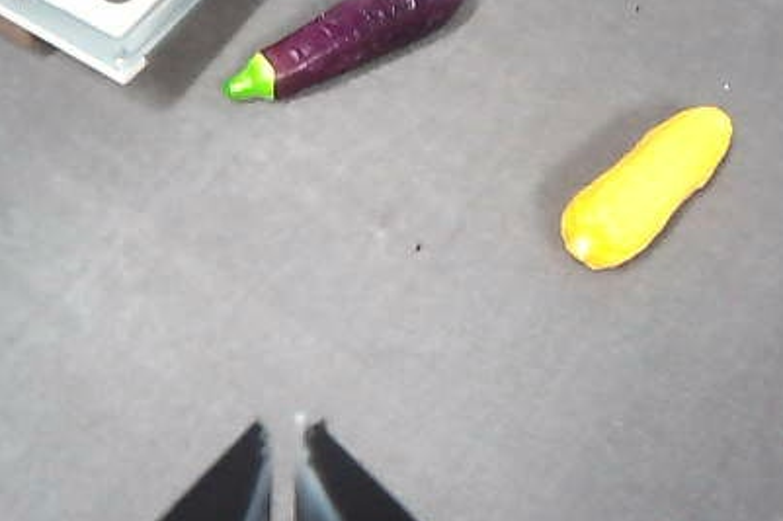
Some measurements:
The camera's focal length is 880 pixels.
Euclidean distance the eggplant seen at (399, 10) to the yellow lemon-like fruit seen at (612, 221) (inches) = 7.1
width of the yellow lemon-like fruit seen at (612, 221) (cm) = 3.8
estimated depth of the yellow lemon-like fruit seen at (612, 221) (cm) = 46.3
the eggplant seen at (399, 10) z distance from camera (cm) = 52.9
